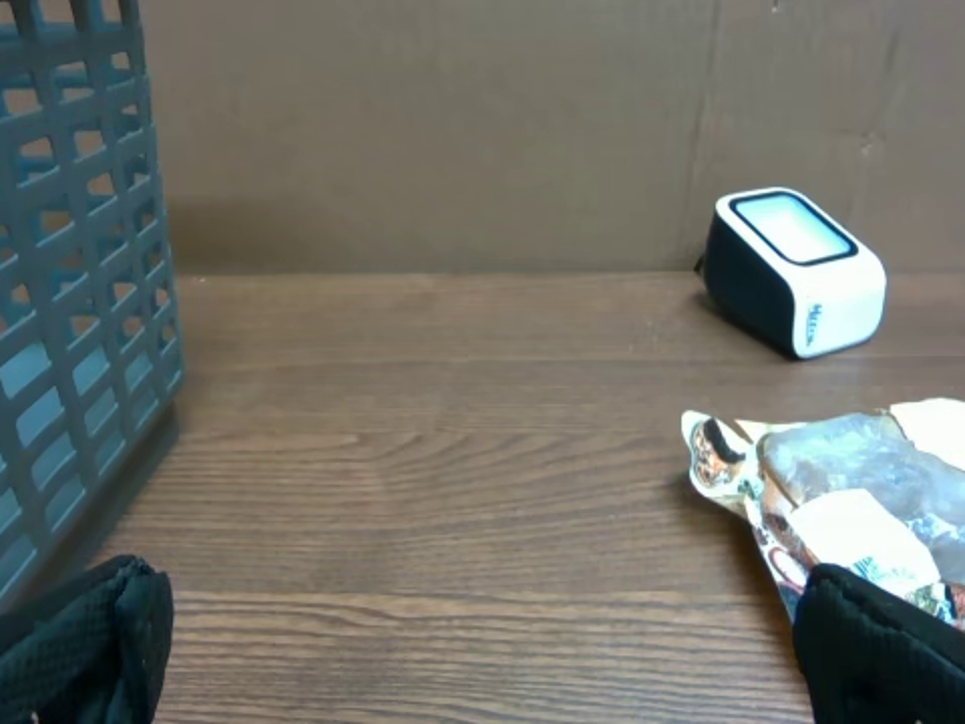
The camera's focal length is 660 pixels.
hmm, the packet... left of my hand or right? Reply in plain English. -> For the packet, it's right.
remaining TCP advance to the packet in cm? Reply in plain English. -> Around 17 cm to go.
